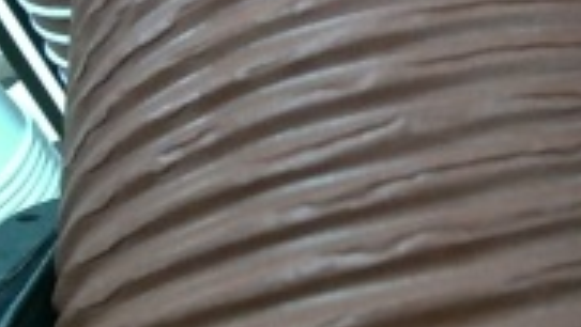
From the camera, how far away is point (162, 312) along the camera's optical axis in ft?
0.18

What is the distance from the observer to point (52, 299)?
7.7 cm

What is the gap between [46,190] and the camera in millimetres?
293

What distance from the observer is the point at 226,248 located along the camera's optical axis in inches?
2.05

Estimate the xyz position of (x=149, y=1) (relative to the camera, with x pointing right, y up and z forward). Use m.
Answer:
(-0.012, 0.014, 0.063)

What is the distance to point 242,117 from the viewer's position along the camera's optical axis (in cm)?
5.4

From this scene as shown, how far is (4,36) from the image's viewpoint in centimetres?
25.9

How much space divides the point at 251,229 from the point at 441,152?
0.049ft

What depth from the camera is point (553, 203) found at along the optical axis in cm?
5.0

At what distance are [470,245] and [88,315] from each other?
0.04 m

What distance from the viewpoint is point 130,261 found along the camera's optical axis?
5.8 centimetres

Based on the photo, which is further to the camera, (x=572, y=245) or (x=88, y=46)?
(x=88, y=46)

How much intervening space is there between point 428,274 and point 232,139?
18 millimetres

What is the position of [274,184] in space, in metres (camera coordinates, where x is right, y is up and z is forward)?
(-0.001, -0.002, 0.052)

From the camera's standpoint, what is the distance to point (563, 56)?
0.179 ft

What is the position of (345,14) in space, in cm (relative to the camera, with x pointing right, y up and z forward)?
(0.4, 1.2, 5.4)

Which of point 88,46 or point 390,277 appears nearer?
point 390,277

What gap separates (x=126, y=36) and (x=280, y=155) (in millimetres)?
21

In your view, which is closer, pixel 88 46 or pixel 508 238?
pixel 508 238
